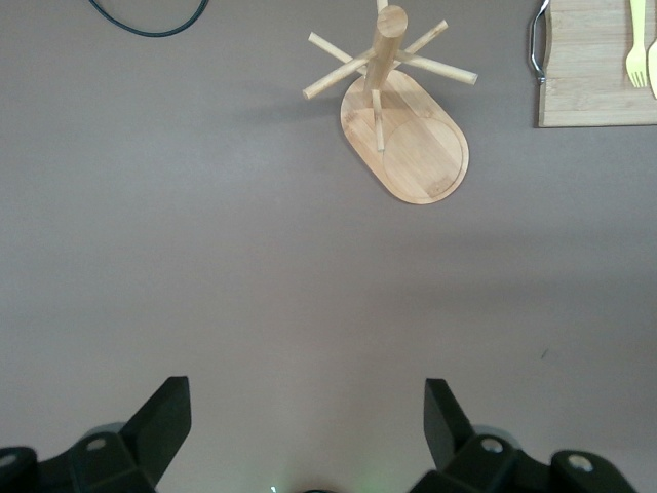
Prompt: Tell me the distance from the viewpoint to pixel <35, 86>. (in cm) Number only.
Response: 60.6

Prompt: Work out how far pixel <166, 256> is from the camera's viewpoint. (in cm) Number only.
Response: 64.0

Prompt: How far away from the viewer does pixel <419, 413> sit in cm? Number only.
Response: 66.7

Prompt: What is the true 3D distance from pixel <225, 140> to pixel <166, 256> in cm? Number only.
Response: 20.8

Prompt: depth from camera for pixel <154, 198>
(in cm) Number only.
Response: 62.6

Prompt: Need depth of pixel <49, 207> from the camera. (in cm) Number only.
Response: 63.3

